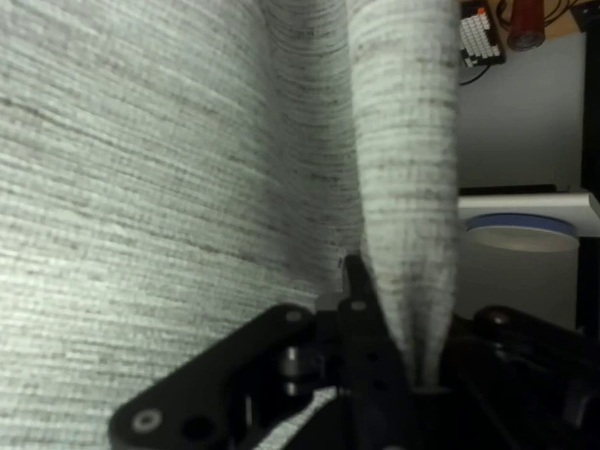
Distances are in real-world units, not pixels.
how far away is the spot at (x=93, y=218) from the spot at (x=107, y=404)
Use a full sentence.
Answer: Measured in 3D, the distance from the spot at (x=107, y=404) to the spot at (x=93, y=218) is 0.056 m.
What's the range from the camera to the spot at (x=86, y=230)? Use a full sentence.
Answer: In camera coordinates, the spot at (x=86, y=230) has a depth of 0.135 m.
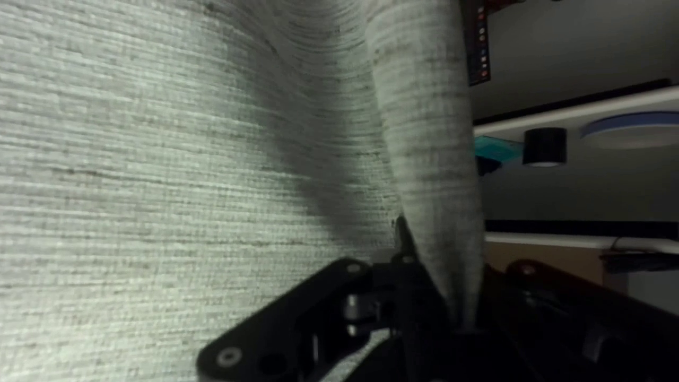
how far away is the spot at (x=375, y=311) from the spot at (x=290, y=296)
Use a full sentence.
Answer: Measured in 3D, the distance from the spot at (x=290, y=296) to the spot at (x=375, y=311) is 0.031 m.
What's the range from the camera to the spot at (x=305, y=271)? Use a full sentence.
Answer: In camera coordinates, the spot at (x=305, y=271) has a depth of 0.185 m.
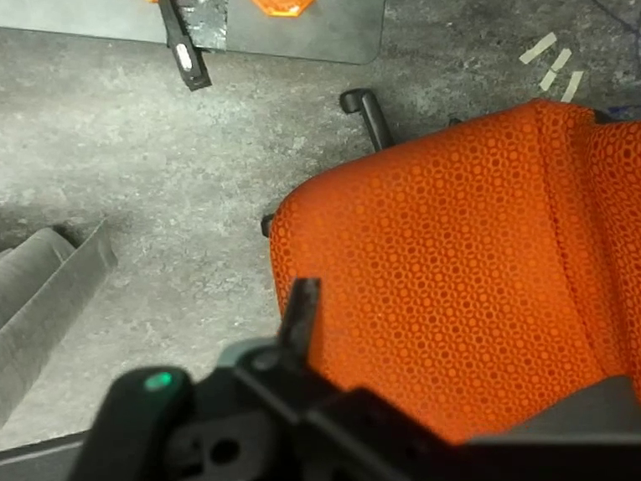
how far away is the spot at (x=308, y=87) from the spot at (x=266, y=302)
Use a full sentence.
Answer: Measured in 3D, the distance from the spot at (x=266, y=302) to the spot at (x=308, y=87) is 0.490 m.
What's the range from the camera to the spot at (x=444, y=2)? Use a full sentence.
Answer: In camera coordinates, the spot at (x=444, y=2) has a depth of 1.315 m.
